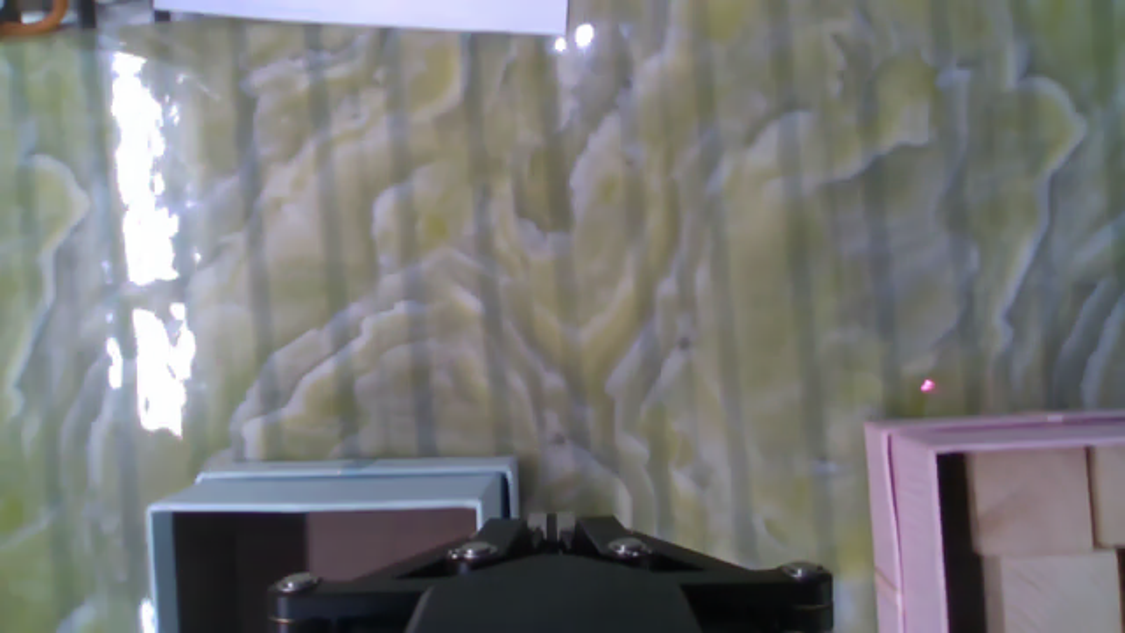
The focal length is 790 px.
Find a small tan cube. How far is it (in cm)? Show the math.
Position in the image: (1029, 484)
Opposite edges: (973, 504), (1089, 500)
Apparent size = √((1089 − 973)² + (504 − 500)²) = 116 px
True size ≈ 4.9 cm
Depth = focal length × true size ÷ apparent size = 790 × 4.9 ÷ 116 = 33.4 cm
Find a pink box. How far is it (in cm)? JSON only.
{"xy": [907, 442], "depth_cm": 35.2}
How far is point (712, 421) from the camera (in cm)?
40.5
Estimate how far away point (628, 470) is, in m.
0.41
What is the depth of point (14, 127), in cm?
42.0
